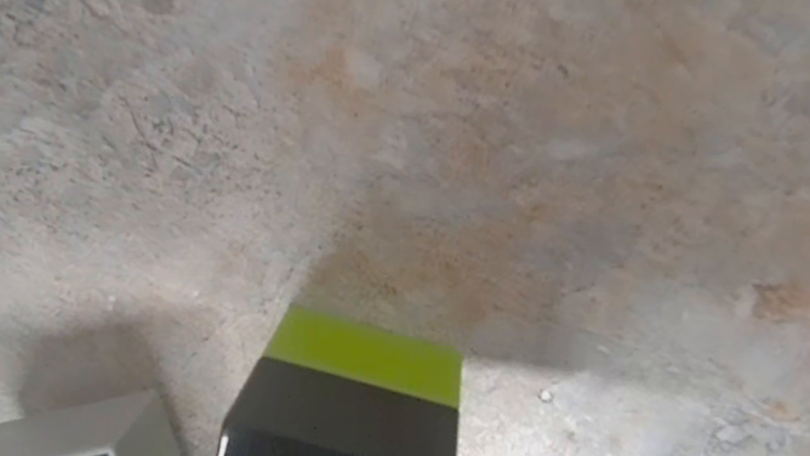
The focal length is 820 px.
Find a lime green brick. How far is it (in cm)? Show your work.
Position in the image: (328, 343)
Edges: (276, 330), (460, 380)
Size in the image = sqrt((460 - 276)**2 + (380 - 330)**2) = 191 px
Real size ~ 3.1 cm
Depth = focal length * real size / size in the image = 820 * 3.1 / 191 = 13.3 cm
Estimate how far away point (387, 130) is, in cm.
13.8
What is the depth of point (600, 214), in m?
0.14
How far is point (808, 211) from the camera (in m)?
0.14
